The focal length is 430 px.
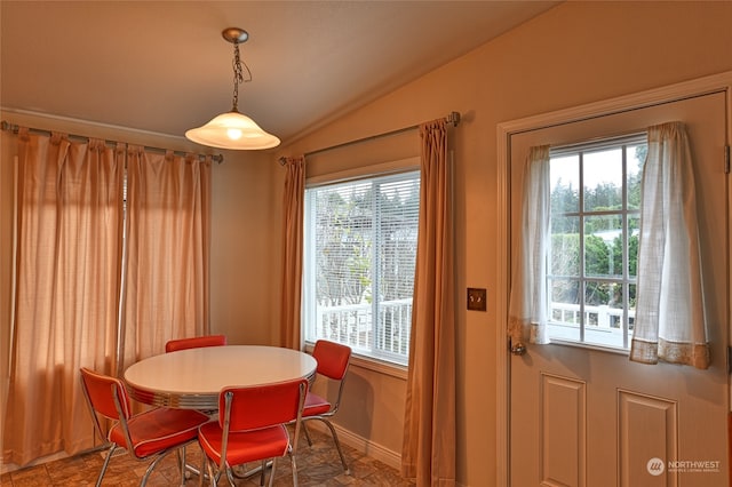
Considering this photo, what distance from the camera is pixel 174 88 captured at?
2855 mm

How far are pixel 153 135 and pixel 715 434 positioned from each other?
3.95 m

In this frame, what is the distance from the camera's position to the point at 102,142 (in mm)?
3152

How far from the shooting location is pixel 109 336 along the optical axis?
3164 mm

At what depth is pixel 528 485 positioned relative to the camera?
227cm

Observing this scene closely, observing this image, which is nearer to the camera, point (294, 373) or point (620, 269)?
point (620, 269)

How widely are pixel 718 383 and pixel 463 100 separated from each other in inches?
72.6

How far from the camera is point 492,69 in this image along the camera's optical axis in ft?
8.06

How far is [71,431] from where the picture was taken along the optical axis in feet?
9.80

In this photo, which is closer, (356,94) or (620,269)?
(620,269)

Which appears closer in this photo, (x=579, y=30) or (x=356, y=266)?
(x=579, y=30)

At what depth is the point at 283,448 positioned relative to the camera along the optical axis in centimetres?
218

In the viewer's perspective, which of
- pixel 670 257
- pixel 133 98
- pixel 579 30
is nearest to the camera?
pixel 670 257

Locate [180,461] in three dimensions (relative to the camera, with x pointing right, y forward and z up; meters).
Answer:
(-1.18, 2.74, -1.38)

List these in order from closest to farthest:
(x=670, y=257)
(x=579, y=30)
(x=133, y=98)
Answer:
(x=670, y=257) < (x=579, y=30) < (x=133, y=98)

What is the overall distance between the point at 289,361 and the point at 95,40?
2.10 meters

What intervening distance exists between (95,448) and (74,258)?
1.40m

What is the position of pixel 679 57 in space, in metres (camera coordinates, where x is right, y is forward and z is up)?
(1.33, 1.83, 0.79)

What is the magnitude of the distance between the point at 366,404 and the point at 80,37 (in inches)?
112

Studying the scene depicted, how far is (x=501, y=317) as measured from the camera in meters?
2.36

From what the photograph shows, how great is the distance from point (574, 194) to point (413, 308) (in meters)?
1.15

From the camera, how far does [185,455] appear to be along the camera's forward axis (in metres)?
2.89

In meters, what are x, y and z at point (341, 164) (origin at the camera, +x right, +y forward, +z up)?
(-0.19, 3.40, 0.62)
